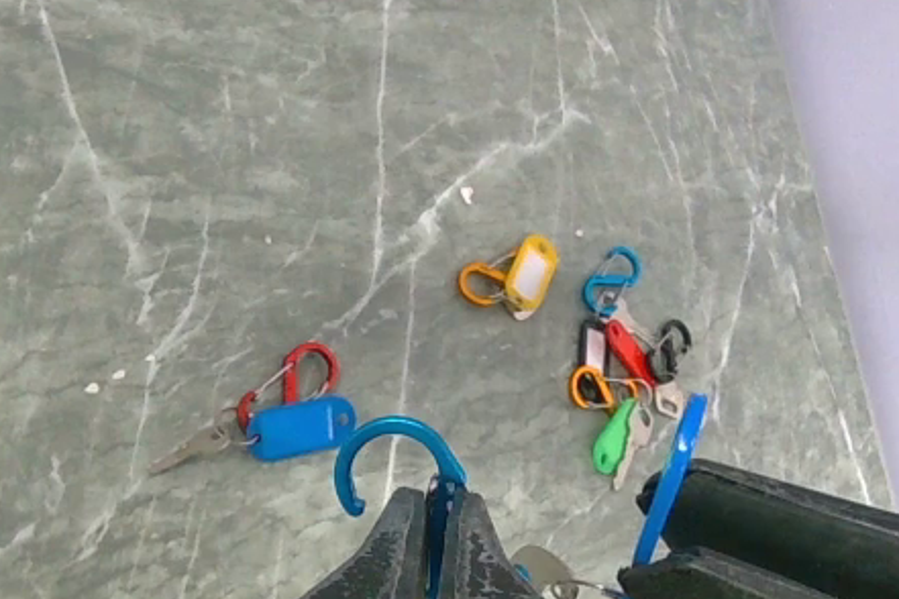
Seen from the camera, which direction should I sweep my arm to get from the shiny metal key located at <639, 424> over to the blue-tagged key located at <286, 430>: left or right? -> left
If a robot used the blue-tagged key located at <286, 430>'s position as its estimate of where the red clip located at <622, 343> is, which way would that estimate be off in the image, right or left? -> left
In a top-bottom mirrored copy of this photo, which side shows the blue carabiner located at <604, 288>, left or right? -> right
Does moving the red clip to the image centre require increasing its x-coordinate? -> no
